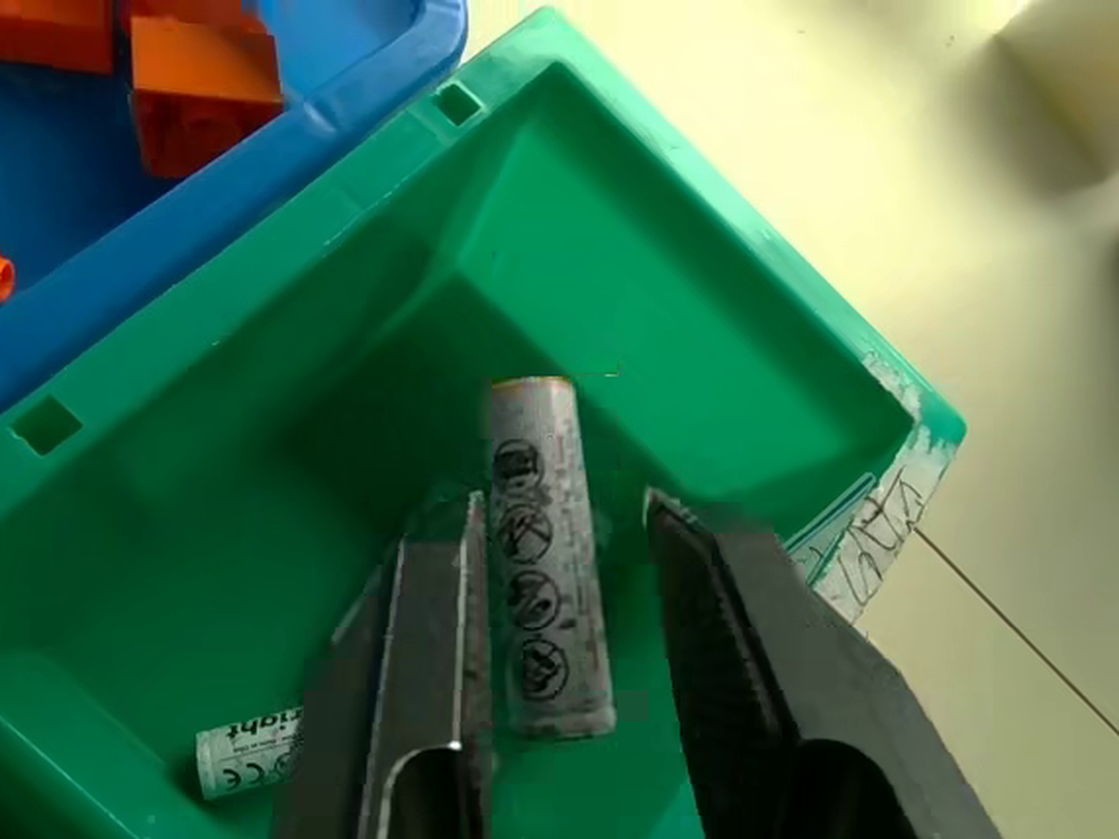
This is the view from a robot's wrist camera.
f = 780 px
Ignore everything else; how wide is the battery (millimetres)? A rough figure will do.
16 mm.

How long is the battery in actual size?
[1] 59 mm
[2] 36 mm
1

